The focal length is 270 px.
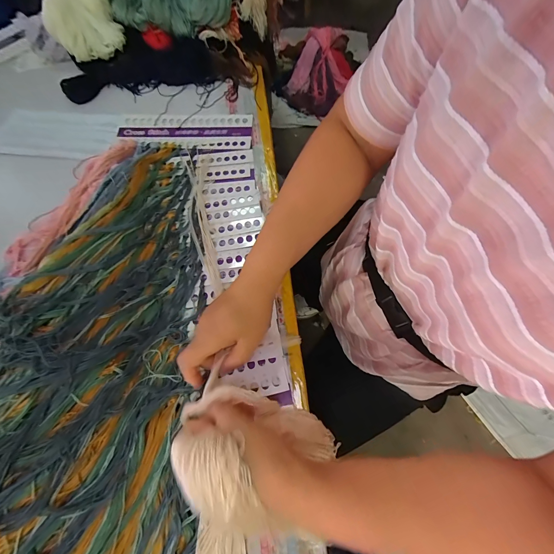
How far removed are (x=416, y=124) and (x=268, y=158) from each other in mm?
279

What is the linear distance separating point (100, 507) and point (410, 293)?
14.76 inches

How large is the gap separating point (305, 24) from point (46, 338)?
205.8 cm

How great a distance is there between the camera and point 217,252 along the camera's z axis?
39.7cm

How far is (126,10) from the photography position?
0.475 m

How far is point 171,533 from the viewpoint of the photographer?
0.895ft

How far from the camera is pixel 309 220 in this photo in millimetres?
312

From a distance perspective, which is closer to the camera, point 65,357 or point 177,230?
point 65,357

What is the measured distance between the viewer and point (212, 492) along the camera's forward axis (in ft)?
0.688

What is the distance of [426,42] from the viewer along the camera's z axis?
0.200 meters

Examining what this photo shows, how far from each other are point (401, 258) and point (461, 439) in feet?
2.847

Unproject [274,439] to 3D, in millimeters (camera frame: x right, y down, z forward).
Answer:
(-2, 149, 249)

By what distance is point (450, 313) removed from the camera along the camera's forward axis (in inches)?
9.26

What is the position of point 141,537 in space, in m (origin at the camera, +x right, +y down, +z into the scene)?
(-0.133, 0.256, 0.268)

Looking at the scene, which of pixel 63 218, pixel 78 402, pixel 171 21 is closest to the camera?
pixel 78 402

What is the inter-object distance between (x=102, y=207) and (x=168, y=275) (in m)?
0.139

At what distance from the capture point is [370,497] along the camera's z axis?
0.681ft

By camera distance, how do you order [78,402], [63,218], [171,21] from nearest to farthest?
1. [78,402]
2. [63,218]
3. [171,21]

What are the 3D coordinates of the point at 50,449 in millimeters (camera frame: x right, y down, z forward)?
(-214, 162, 257)

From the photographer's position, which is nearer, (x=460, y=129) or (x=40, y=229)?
(x=460, y=129)

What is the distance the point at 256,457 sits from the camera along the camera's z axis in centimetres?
22.1

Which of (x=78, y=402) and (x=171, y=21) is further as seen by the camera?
(x=171, y=21)

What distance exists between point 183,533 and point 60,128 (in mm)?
635
